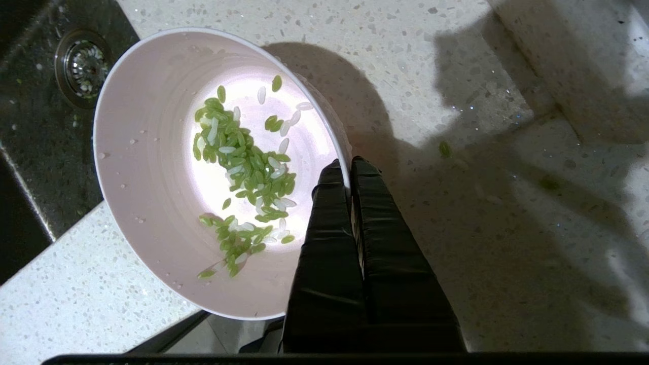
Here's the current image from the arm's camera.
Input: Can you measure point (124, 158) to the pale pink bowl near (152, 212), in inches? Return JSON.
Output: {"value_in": 1.1}
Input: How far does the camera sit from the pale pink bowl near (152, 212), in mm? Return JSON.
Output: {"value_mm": 159}
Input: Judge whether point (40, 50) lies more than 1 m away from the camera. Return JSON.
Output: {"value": false}
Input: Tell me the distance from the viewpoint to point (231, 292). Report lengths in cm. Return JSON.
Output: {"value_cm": 14.9}
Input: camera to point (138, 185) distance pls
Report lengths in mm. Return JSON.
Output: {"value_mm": 157}
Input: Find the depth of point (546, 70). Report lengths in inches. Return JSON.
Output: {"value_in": 4.5}
